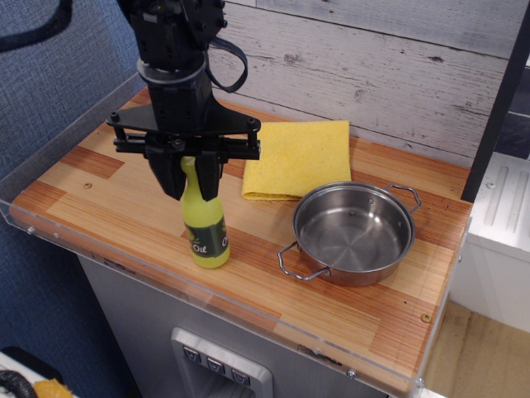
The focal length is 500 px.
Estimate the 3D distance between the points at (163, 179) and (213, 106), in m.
0.06
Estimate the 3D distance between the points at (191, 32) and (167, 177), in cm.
11.5
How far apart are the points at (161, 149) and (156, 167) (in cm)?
1.5
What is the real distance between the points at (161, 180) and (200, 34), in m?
0.12
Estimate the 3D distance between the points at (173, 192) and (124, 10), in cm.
13.6
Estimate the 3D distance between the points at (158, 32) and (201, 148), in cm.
8.9
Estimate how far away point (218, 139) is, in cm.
33.2
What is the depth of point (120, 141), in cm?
34.4
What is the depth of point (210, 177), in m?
0.35
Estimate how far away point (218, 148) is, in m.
0.33
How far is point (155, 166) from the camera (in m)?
0.34
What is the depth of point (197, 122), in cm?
31.6
